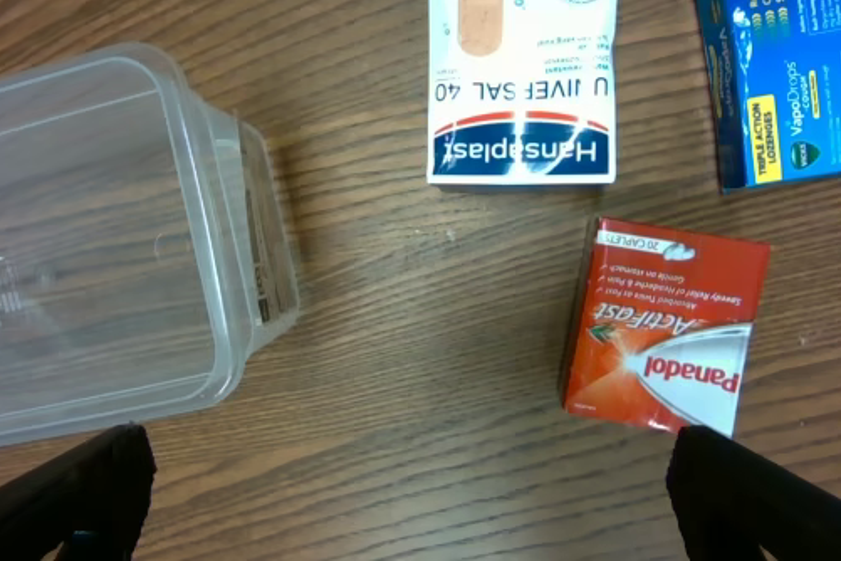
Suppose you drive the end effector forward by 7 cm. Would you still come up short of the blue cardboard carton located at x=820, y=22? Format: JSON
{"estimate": true}
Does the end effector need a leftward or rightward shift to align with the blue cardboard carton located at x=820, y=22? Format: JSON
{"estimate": "right"}
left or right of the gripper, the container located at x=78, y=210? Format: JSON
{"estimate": "left"}
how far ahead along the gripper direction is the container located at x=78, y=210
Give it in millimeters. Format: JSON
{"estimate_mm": 219}
